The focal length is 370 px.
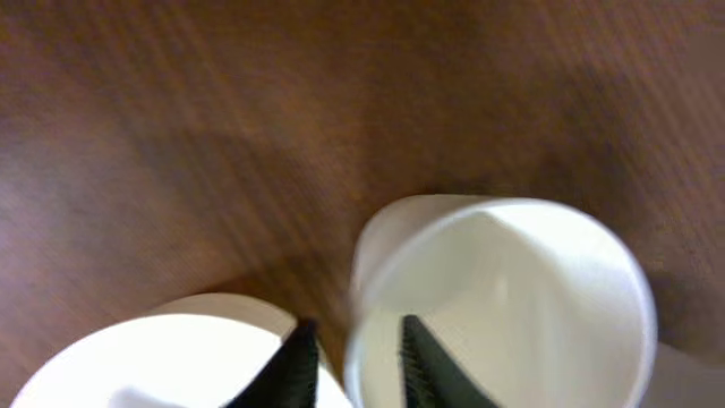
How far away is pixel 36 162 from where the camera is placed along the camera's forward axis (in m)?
0.15

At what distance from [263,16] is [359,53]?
42mm

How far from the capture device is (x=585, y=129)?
0.563 feet

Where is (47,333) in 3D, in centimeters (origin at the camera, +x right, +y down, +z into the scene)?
(-13.9, 5.6, 16.0)

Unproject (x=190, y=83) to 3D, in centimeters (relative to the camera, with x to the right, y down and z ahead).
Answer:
(-7.1, -5.0, 15.0)

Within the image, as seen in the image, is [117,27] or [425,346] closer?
[425,346]

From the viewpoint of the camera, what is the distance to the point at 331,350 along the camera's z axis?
0.575 feet

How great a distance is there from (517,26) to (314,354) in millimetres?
157

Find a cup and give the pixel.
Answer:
[510, 299]

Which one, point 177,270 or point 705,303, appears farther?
point 705,303

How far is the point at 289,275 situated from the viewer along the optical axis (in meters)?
0.17

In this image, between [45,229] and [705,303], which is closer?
[45,229]

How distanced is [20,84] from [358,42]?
0.14 metres

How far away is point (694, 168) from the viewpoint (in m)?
0.18

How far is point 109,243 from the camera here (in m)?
0.16

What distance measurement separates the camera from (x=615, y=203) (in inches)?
7.04

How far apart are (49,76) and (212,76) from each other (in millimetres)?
63

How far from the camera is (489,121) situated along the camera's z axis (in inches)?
6.54
